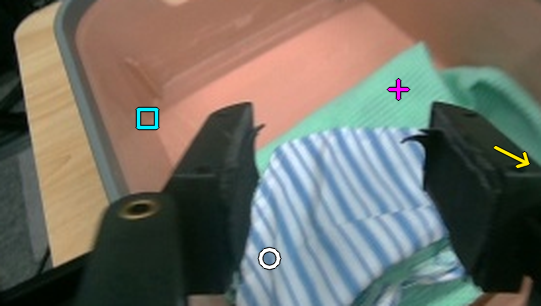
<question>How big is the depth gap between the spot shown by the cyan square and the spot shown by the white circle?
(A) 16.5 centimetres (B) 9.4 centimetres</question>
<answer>B</answer>
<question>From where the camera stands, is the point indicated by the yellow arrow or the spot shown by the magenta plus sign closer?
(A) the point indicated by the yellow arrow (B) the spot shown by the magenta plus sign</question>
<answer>A</answer>
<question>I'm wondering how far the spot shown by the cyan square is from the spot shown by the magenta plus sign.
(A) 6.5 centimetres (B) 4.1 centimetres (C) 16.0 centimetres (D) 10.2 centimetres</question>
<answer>C</answer>
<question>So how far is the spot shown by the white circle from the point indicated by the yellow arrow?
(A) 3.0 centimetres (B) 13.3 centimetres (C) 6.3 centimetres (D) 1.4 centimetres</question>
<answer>B</answer>
